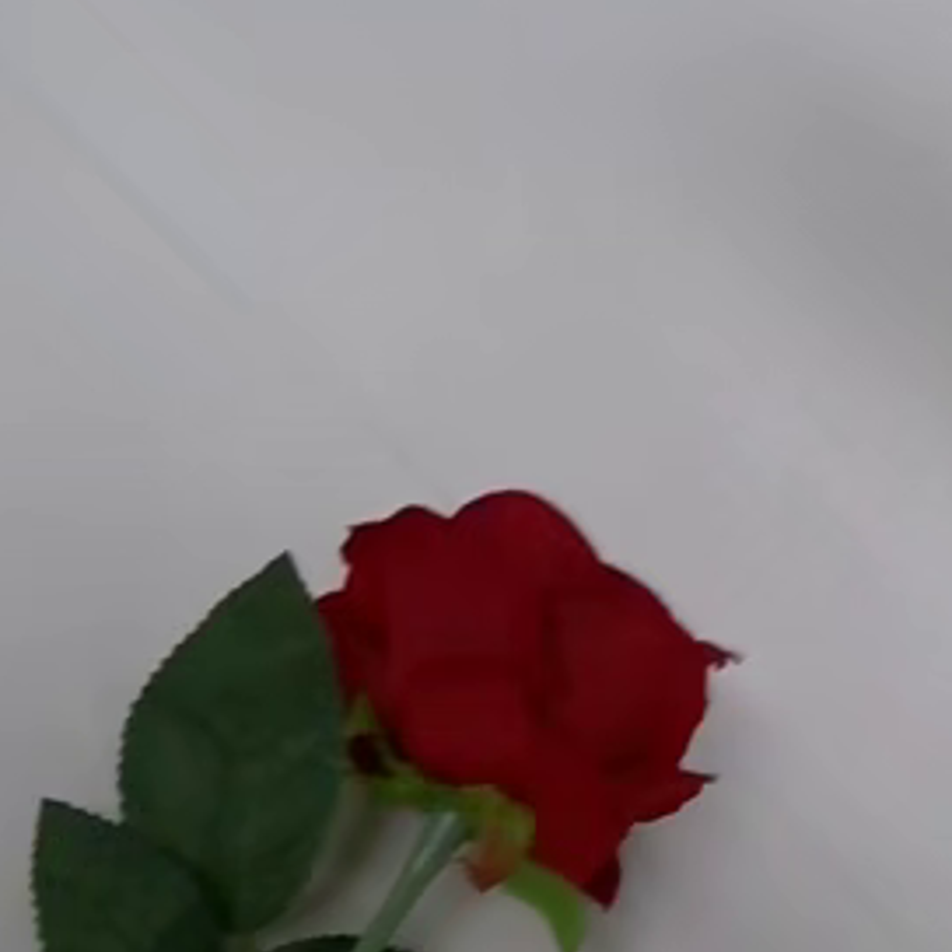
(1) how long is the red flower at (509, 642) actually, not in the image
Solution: 87 mm
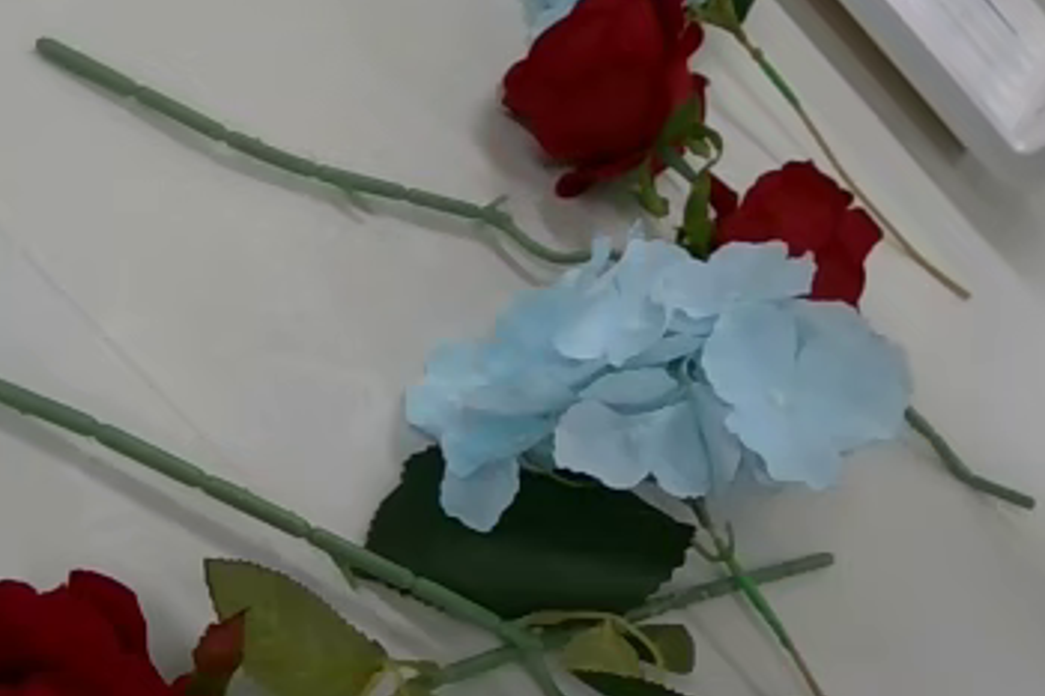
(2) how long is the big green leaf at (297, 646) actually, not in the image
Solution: 51 mm
